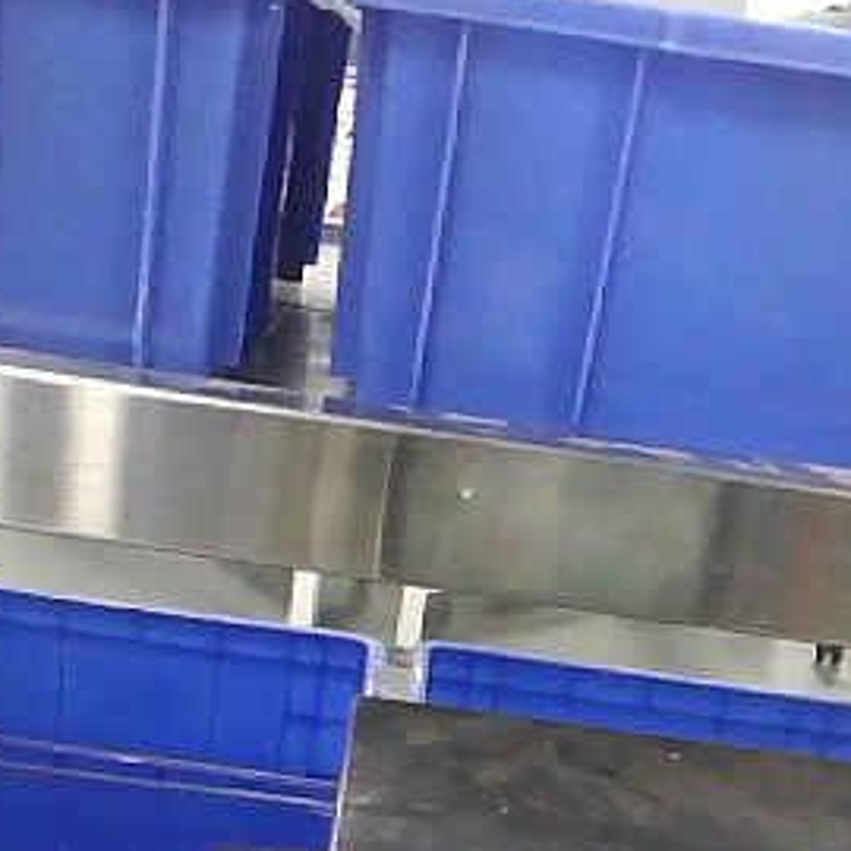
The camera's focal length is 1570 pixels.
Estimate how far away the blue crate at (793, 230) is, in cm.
55.2
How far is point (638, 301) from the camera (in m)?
0.597
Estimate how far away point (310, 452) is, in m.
0.570
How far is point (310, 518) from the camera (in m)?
0.577
